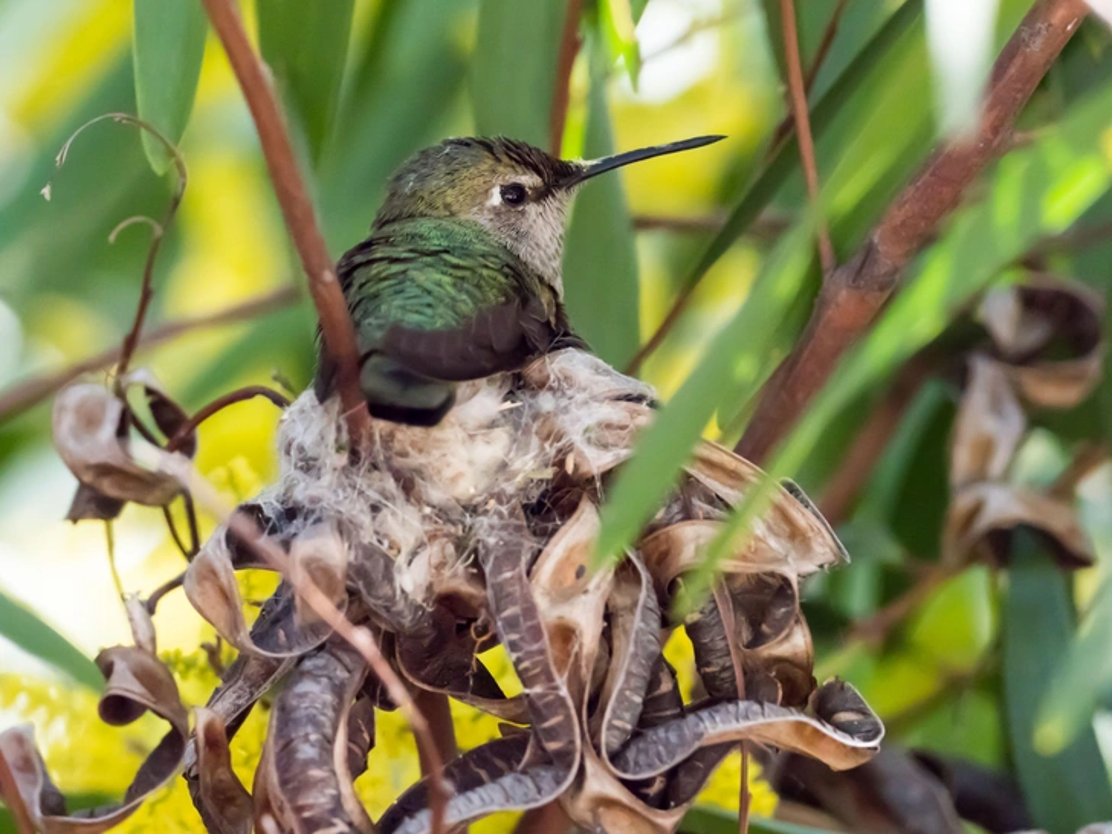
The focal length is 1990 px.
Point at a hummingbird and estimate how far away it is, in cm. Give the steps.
Pixel: (465, 271)
Edge pixels: (324, 399), (700, 136)
Apparent size = sqrt((700 - 324)^2 + (399 - 136)^2) = 459 px
Real size: about 5.6 cm
Distance from the camera = focal length * real size / apparent size = 1990 * 5.6 / 459 = 24.3 cm
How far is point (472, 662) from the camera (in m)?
0.201
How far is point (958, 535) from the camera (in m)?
0.261
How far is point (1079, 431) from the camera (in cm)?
27.7
